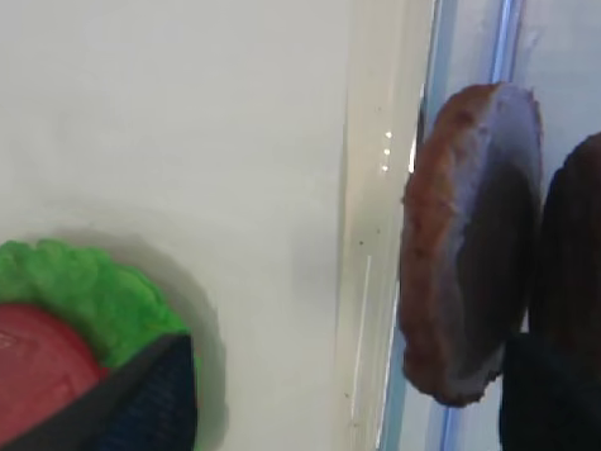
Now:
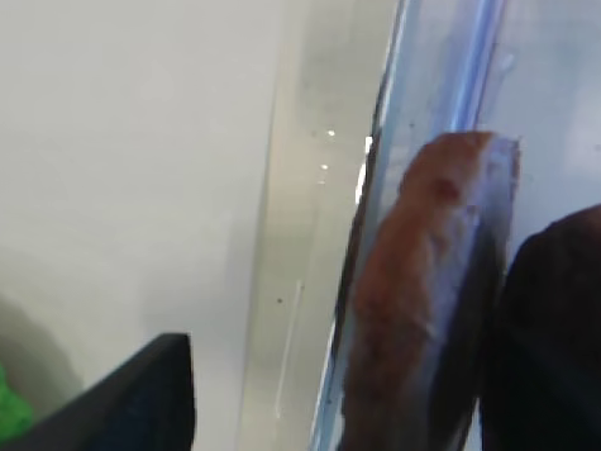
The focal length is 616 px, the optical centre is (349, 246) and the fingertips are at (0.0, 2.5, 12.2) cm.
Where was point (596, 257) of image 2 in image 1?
[589, 167]
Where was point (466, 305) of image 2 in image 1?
[489, 206]
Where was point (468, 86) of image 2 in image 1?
[501, 60]
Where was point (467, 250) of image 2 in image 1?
[482, 159]
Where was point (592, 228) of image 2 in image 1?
[589, 148]
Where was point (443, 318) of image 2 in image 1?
[464, 202]
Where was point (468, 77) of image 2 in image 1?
[501, 53]
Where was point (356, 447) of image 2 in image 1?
[409, 296]
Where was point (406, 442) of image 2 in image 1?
[443, 288]
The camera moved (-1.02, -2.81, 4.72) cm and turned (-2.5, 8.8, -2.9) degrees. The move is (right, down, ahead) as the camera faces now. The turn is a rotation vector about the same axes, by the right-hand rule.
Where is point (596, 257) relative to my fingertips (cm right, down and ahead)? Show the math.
Same point in image 1: (589, 167)
Lens distortion: small
Without the rotation = (589, 167) rotated by (2.5, -8.8, 2.9) degrees = (491, 153)
Disparity in x = 491 − 596 = -105 px
Pixels from centre = 491 − 349 = 142 px
Depth = (focal length × move right − pixels from centre × move ahead) / disparity = (616 × (-1.02) − 142 × 4.72) / (-105) = (-628.32 − 670.24) / (-105) = -1298.56 / (-105) = 12.4 cm
Right of the camera = (x − centre x) × depth / focal length = (596 − 349) × 12.4 / 616 = 5.0 cm
Down from the camera = (y − centre y) × depth / focal length = (257 − 246) × 12.4 / 616 = 0.2 cm
Offset = (right, down, depth) − fingertips = (5.0, 0.2, 12.4) − (0.0, 2.5, 12.2) = (5.0, -2.3, 0.2) cm
If I closed now, would that point be between the fingertips? no
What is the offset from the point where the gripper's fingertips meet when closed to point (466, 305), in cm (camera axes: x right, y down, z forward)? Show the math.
Same point in image 1: (489, 206)
Lens distortion: small
Without the rotation = (489, 206) rotated by (2.5, -8.8, 2.9) degrees = (395, 185)
Disparity in y = 185 − 305 = -120 px
Pixels from centre = 185 − 246 = -61 px
Depth = (focal length × move down − pixels from centre × move ahead) / disparity = (616 × (-2.81) − (-61) × 4.72) / (-120) = (-1730.96 − (-287.92)) / (-120) = -1443.04 / (-120) = 12.0 cm
Right of the camera = (x − centre x) × depth / focal length = (466 − 349) × 12.0 / 616 = 2.3 cm
Down from the camera = (y − centre y) × depth / focal length = (305 − 246) × 12.0 / 616 = 1.1 cm
Offset = (right, down, depth) − fingertips = (2.3, 1.1, 12.0) − (0.0, 2.5, 12.2) = (2.3, -1.4, -0.2) cm
If I closed now, would that point be between the fingertips? maybe
